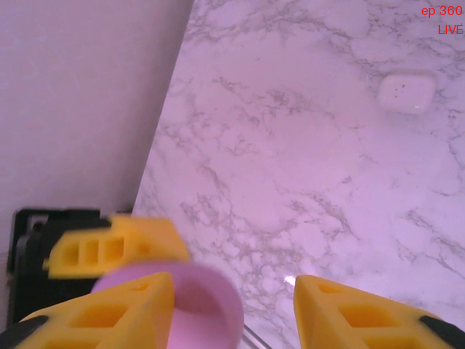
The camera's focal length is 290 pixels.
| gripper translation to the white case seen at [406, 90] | 20.0 centimeters to the right; 1.8 centimeters up; 27.5 centimeters forward |
